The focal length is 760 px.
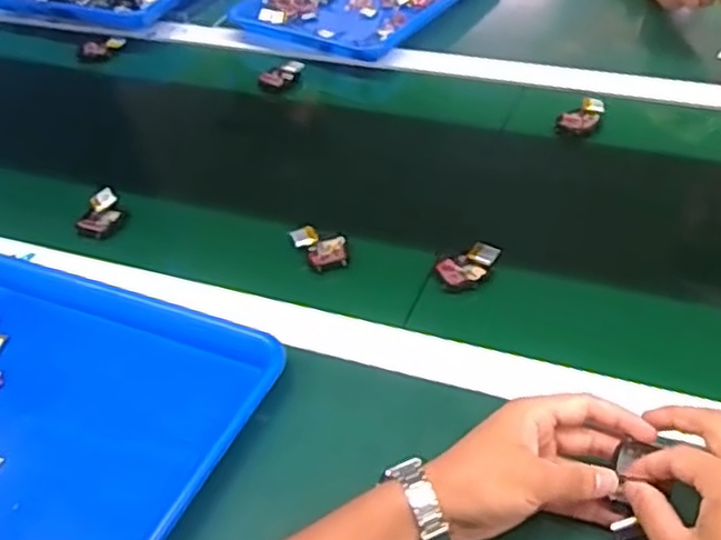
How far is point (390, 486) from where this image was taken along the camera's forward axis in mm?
432

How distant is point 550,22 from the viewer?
97.2 cm

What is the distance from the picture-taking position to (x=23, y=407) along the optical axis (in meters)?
0.589

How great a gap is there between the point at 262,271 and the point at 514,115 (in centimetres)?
33.8

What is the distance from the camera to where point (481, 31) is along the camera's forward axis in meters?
0.965

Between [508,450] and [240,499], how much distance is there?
0.641ft

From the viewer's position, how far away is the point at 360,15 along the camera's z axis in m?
0.978

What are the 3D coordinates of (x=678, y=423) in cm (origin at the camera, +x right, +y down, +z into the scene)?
(18.8, 9.1, 42.9)

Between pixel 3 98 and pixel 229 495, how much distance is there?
4.163 feet

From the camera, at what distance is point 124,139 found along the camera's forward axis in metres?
2.057

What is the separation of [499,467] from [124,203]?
19.15 inches

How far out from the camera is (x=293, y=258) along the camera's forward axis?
674 mm

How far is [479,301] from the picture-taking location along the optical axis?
622 mm

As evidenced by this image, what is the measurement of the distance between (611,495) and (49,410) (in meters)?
0.409

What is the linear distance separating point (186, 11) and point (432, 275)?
61.1 cm

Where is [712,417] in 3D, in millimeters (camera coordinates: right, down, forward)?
(202, 84, 414)

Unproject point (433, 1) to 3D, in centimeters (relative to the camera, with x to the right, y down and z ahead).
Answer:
(9.9, -34.3, 98.6)

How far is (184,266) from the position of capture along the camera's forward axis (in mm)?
707
